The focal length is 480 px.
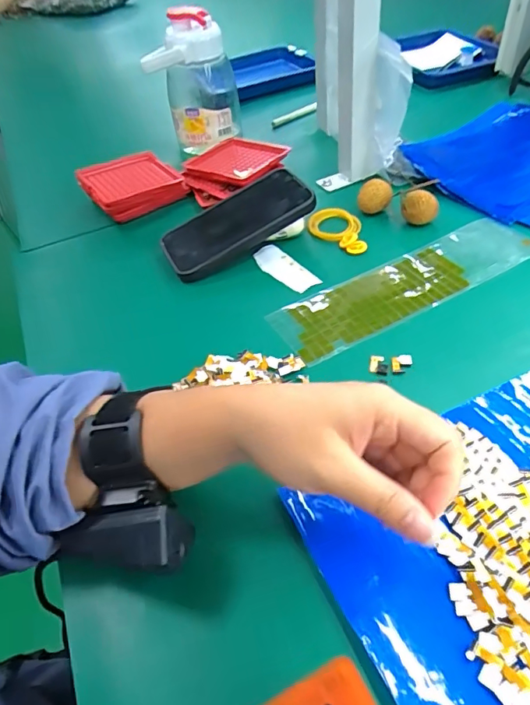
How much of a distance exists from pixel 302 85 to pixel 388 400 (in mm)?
771

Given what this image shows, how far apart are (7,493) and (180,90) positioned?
0.612m

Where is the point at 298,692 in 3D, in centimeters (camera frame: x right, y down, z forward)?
(1.2, 12.6, 17.8)

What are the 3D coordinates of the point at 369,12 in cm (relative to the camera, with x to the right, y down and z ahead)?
(9.7, -31.4, 44.2)

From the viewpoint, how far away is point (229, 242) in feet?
1.556

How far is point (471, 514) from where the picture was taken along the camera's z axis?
29.0cm

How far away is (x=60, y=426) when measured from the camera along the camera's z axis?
10.31 inches

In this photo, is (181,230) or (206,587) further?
(181,230)

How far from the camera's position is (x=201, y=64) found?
1.982ft

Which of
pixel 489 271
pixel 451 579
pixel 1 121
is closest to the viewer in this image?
pixel 451 579

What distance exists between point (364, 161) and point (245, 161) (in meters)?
0.153

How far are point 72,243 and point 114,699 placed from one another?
1.440 feet

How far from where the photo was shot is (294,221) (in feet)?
1.593

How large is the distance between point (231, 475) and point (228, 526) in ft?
0.100

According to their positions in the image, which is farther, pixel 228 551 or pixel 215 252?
pixel 215 252

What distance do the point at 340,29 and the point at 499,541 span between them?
0.483m

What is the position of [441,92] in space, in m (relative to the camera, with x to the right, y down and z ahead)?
(0.288, -0.425, 0.782)

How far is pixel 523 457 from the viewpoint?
317 millimetres

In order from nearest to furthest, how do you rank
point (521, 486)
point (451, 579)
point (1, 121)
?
point (451, 579) → point (521, 486) → point (1, 121)

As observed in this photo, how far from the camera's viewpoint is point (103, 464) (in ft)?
0.845

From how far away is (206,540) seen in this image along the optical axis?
291mm

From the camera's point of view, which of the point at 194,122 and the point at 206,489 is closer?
the point at 206,489

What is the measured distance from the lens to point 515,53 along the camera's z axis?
2.368 feet
